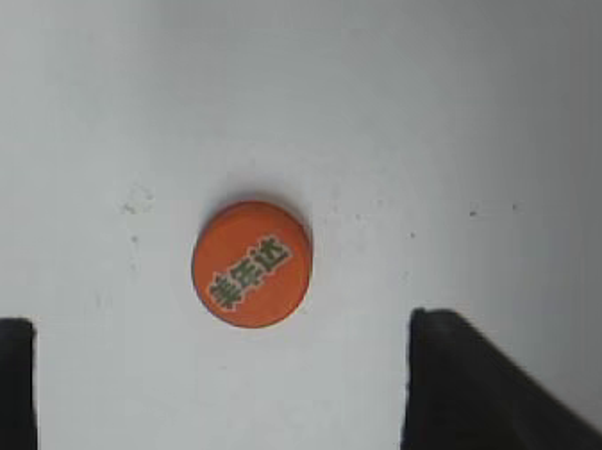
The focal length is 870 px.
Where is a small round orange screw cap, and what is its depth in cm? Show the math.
Location: (252, 259)
Opposite edges: (252, 202), (252, 327)
Span in pixels = 327 - 202 = 125 px
Actual span ~ 2.8 cm
Depth = focal length * actual span / span in pixels = 870 * 2.8 / 125 = 19.5 cm
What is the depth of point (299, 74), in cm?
19.3
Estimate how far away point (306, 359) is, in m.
0.21
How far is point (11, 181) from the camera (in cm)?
20.9
